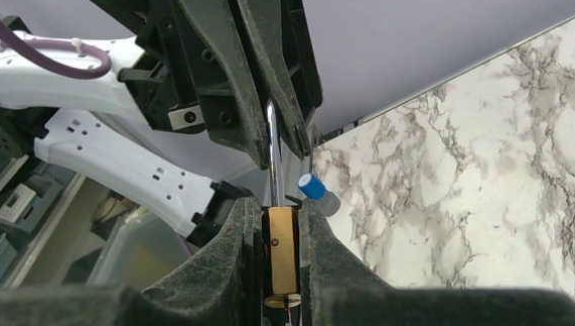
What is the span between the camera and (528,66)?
552mm

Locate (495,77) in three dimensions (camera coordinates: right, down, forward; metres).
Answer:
(0.282, -0.116, 0.577)

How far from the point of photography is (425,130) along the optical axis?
1.959 ft

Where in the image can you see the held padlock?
(280,254)

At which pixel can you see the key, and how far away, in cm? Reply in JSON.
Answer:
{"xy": [272, 146], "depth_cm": 14.8}

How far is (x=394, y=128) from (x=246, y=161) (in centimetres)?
32.6

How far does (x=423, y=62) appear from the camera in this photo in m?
0.682

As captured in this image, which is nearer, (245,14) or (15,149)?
(245,14)

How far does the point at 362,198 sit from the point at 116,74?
36.0 centimetres

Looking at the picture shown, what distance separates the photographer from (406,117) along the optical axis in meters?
0.644

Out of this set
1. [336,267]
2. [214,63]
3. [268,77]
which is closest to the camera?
[336,267]

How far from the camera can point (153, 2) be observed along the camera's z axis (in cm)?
20.1

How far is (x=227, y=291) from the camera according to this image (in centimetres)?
7.4

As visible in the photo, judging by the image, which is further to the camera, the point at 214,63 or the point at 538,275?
the point at 538,275

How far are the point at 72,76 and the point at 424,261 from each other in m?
0.379

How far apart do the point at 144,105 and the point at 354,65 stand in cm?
43.3

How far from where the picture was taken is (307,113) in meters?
0.209

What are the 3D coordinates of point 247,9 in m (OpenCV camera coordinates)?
(-0.016, -0.062, 0.175)

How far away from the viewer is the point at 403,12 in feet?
2.076
